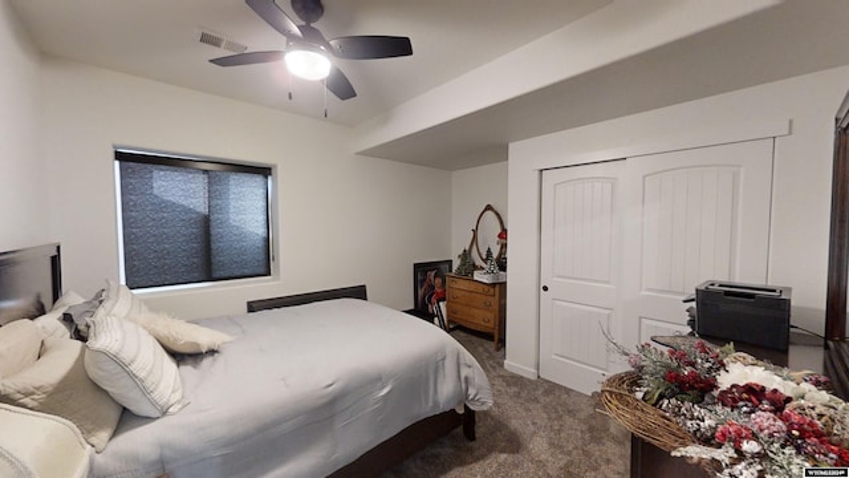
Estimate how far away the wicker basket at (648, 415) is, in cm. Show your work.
Edge pixels: (607, 377), (672, 451)
Real span ≈ 24.3 cm
Apparent span = √((672 - 607)² + (451 - 377)²) = 98 px
Focal length ≈ 320 px
Distance from the camera = focal length × real span / apparent span = 320 × 24.3 / 98 = 79.3 cm
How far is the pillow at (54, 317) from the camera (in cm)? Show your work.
Edge pixels: (43, 336), (85, 299)
Real span ≈ 24.3 cm
Apparent span = √((85 - 43)² + (336 - 299)²) = 56 px
Distance from the camera = focal length × real span / apparent span = 320 × 24.3 / 56 = 138.9 cm
